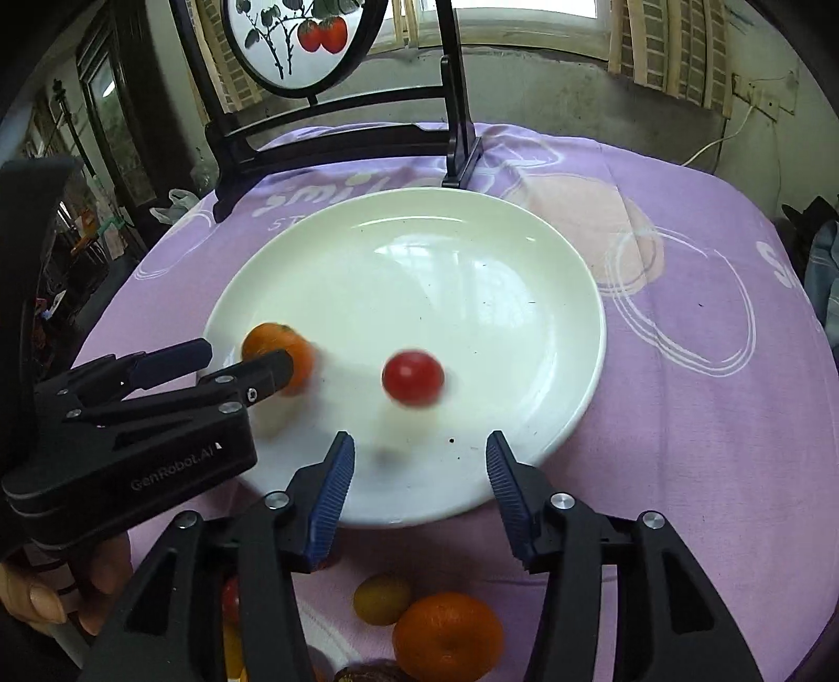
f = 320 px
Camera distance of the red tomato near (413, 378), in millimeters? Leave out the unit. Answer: 158
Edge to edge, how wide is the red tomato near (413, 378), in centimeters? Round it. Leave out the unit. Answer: 3
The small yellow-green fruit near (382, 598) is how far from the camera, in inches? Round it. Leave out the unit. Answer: 4
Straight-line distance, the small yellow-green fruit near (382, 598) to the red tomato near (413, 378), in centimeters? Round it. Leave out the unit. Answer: 11
